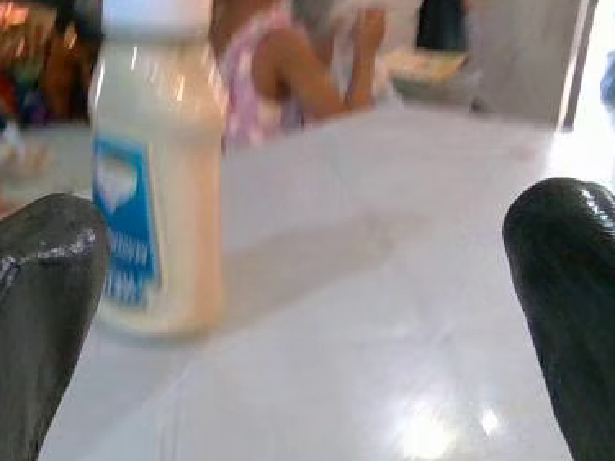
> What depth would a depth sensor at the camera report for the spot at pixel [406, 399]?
0.258 m
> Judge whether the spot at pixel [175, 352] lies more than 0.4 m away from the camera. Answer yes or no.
no
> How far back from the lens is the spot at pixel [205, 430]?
0.231 m
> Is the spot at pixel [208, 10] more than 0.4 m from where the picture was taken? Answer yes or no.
no
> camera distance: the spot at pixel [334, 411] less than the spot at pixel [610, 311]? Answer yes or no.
no
